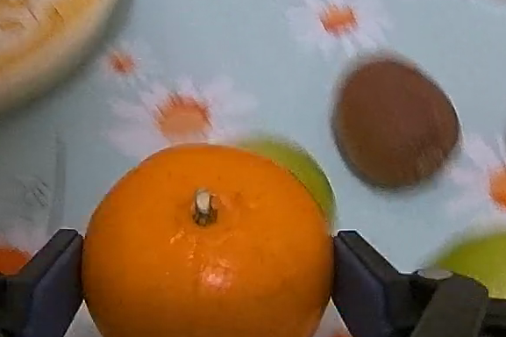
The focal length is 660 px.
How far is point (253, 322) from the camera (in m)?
0.115
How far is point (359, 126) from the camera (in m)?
0.261
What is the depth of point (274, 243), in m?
0.120
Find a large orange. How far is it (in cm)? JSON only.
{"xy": [205, 254], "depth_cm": 11.8}
